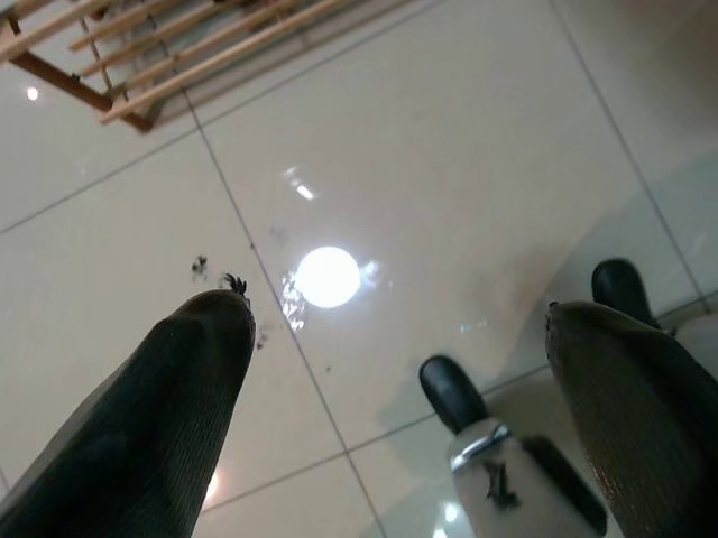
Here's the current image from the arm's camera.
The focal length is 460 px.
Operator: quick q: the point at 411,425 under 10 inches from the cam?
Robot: no
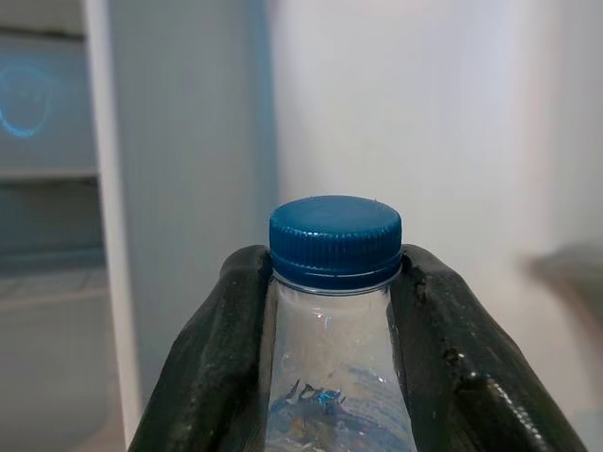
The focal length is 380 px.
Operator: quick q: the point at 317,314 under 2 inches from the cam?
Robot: no
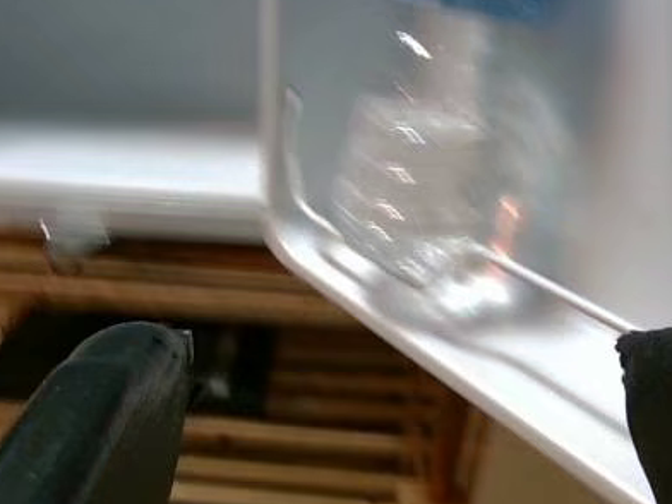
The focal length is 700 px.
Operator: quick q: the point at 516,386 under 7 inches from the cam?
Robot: no
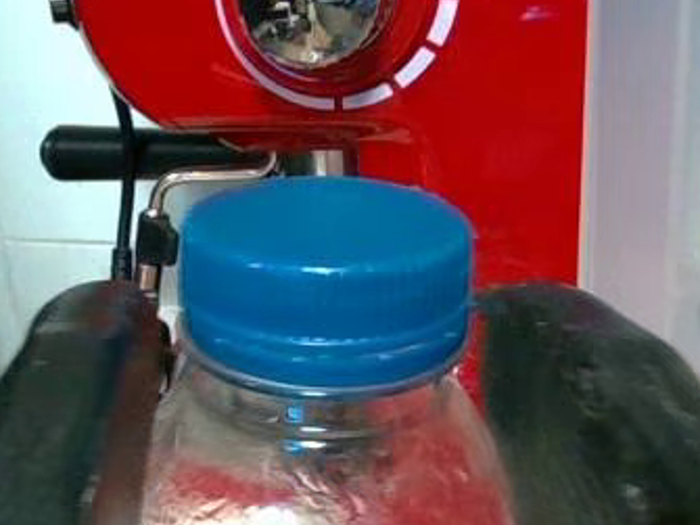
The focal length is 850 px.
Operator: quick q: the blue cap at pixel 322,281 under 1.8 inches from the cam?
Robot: no
